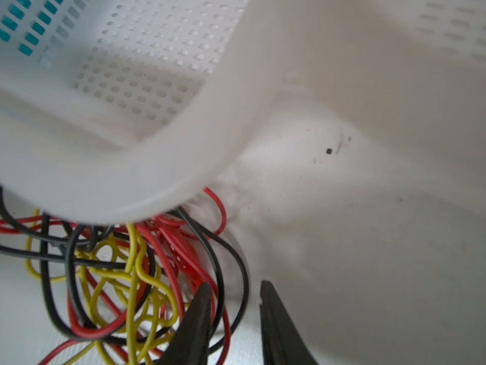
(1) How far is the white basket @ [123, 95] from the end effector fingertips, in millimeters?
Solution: ~171 mm
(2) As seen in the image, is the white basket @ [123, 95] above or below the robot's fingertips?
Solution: above
